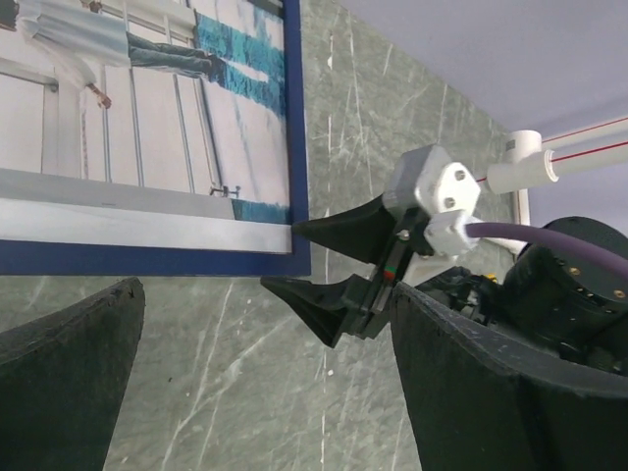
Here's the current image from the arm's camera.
### Report the point-to-point distance between the spot at (334, 403) and the spot at (25, 173). Report lengths in centimetres. Number only.
35.0

### camera to the spot at (349, 239) distance pls
Report lengths in centimetres. Number only.
34.2

### Find the distance between the spot at (25, 173) and the camera. Report lengths in centimetres. Number only.
26.9

